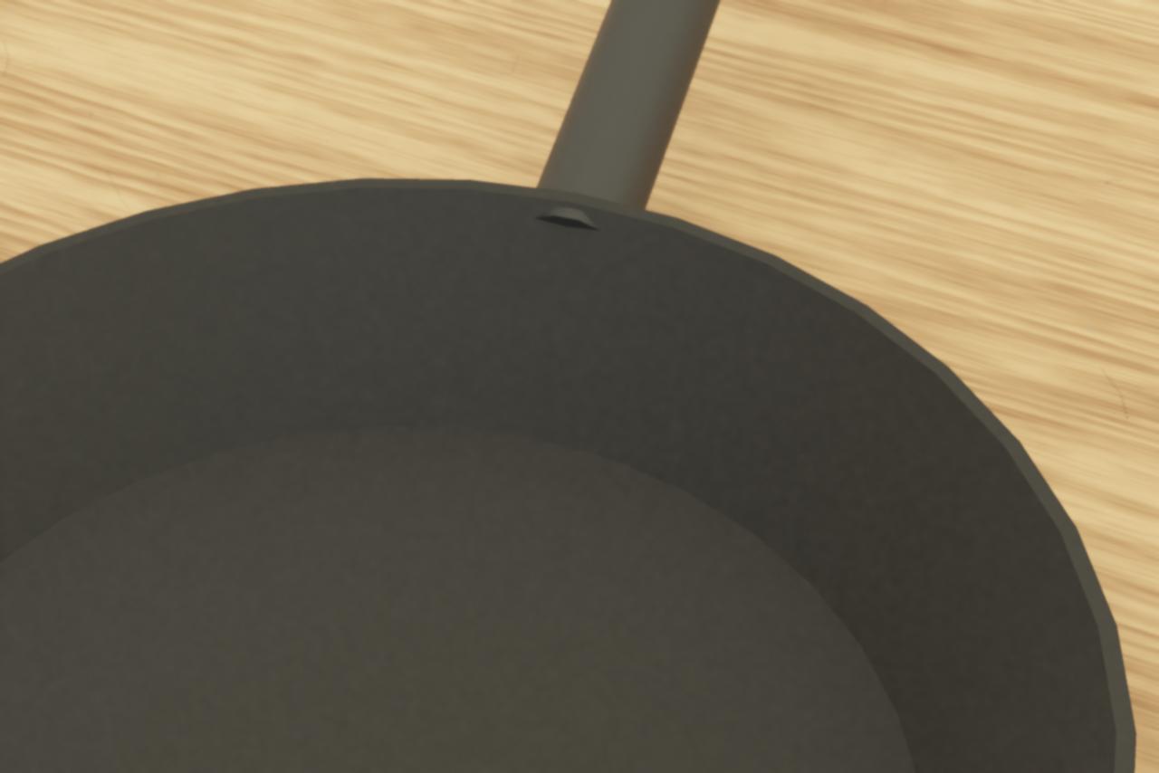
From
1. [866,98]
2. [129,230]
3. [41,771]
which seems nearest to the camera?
[41,771]

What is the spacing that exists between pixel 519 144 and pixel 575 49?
0.039 m

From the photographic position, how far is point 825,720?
1.274ft

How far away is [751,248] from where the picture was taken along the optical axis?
1.365 feet

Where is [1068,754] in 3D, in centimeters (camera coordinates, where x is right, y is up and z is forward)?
(7.5, -5.7, 34.4)

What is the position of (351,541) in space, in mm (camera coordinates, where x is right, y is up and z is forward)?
(-43, -29, 420)

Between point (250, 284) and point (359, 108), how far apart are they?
103 millimetres

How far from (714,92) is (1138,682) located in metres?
0.189

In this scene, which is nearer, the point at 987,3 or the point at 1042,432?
the point at 1042,432

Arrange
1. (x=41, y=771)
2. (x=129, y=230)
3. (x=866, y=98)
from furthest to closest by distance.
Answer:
(x=866, y=98) > (x=129, y=230) > (x=41, y=771)

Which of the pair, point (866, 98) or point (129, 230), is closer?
point (129, 230)

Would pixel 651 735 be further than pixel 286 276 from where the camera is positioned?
No

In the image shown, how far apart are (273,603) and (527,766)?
0.196 feet

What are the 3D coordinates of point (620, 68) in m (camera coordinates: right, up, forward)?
(0.008, 0.064, 0.447)

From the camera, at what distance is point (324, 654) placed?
400 millimetres

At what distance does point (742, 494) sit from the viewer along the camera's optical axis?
16.56 inches

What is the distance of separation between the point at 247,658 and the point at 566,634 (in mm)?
57

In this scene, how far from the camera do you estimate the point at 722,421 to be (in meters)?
0.422

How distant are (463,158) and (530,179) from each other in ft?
0.056

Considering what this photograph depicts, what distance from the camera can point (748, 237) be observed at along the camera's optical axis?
0.488 m

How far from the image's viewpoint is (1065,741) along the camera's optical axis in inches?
13.61

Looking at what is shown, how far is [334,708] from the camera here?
39.1 centimetres

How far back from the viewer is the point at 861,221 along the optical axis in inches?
19.35
